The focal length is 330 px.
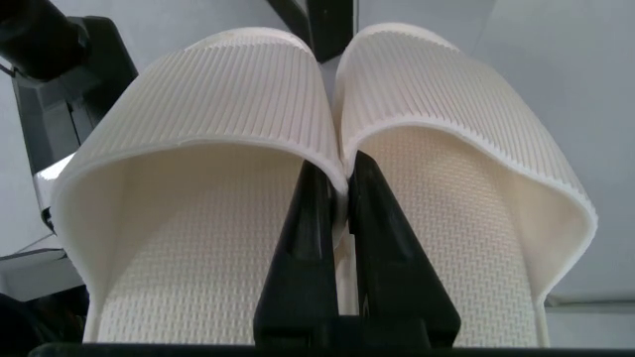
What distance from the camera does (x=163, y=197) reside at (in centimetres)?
16.7

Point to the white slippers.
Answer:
(198, 129)

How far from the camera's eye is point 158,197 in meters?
0.17
